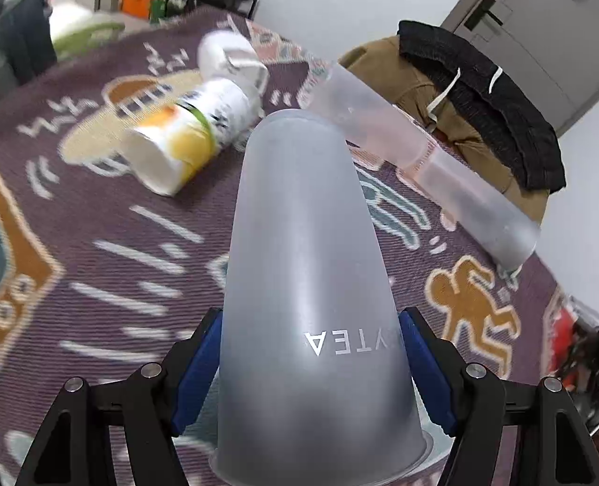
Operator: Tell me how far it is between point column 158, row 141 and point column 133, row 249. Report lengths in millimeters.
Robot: About 85 millimeters.
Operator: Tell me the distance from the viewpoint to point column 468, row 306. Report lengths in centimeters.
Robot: Roughly 29.3 centimeters.
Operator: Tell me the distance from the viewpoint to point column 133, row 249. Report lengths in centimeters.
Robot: Maybe 19.9 centimeters.
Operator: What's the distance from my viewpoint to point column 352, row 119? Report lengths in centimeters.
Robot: Its depth is about 32.4 centimeters.
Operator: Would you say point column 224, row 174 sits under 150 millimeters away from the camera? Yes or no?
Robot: No
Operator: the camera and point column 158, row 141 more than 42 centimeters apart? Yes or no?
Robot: No
